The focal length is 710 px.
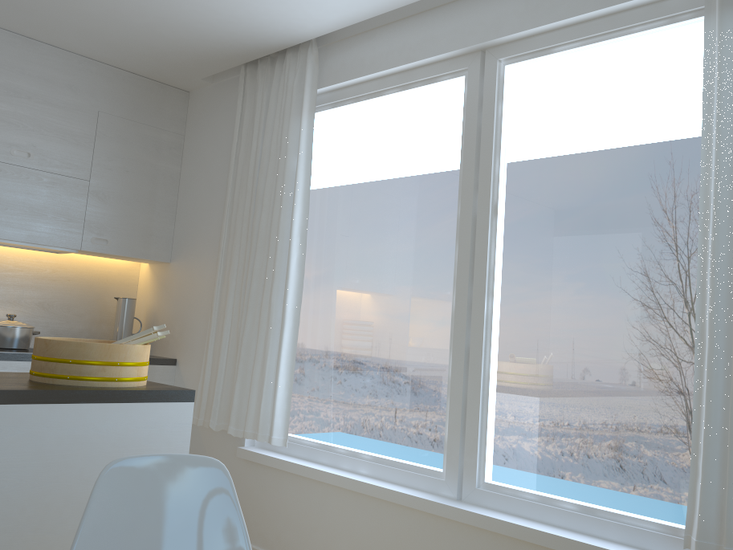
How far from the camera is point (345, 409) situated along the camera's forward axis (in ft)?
11.4

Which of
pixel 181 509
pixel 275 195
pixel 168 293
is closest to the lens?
pixel 181 509

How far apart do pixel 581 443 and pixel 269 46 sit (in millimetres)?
2570

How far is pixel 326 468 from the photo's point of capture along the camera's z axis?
3.40 m

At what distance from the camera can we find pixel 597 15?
2709 mm

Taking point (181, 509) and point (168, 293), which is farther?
point (168, 293)

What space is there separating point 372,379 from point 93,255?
2151 mm

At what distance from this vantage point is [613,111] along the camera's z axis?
8.79 feet

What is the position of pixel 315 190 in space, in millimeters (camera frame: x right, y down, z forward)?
(-273, -456, 3815)

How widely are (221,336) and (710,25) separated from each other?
9.03 ft

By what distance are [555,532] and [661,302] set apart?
0.88 m

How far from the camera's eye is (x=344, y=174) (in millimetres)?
3676

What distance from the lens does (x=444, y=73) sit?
3241 mm

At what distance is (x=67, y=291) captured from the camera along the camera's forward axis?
449 centimetres

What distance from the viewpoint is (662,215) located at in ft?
8.24

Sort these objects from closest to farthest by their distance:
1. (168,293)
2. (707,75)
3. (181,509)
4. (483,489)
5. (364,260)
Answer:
(181,509), (707,75), (483,489), (364,260), (168,293)

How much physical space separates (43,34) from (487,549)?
346 cm

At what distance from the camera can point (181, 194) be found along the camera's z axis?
459 centimetres

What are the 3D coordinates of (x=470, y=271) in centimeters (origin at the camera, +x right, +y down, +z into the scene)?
(44, -1, 303)

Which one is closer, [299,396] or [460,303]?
[460,303]

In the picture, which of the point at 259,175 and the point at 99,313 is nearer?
the point at 259,175

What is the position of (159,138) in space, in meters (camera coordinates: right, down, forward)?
(-1.34, -0.88, 4.52)

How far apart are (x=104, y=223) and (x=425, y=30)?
2.27 meters
